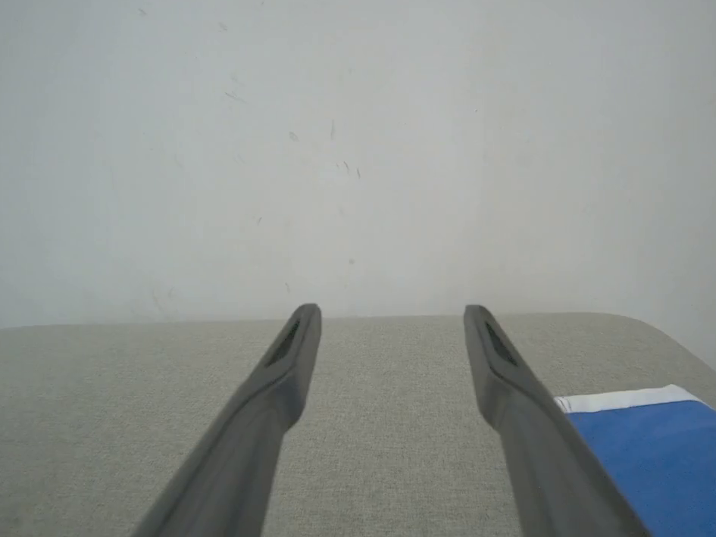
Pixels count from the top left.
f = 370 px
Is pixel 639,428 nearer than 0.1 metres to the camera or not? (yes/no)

no

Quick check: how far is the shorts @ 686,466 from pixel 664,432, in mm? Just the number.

23

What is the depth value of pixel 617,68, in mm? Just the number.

496

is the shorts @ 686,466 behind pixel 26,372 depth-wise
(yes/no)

no

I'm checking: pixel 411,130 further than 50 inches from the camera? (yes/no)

no

